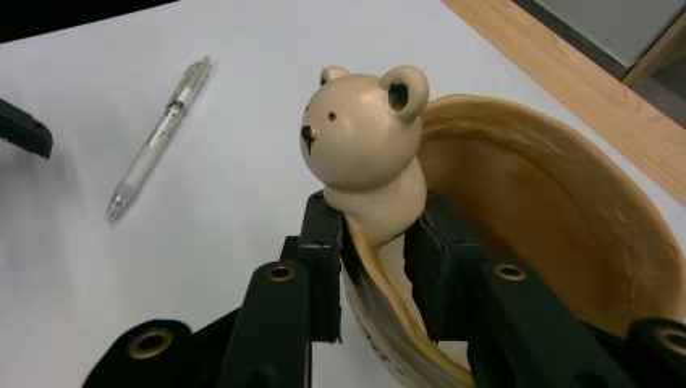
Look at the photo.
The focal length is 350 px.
Tell me which of the surface at (647, 63) and the surface at (199, 257) is more distant from the lens.
surface at (647, 63)
Which of the surface at (89, 269) or the surface at (562, 50) is the shorter distance from the camera?
surface at (89, 269)
Now determine: the surface at (235, 52) or the surface at (91, 193), which is farther from the camera?
surface at (235, 52)
what is distance of the surface at (261, 231) to the camera
I need it in cm.
21.4
Estimate how far the surface at (91, 193) lies from the surface at (647, 63) in the physical scene. I need it in cm.
150.2
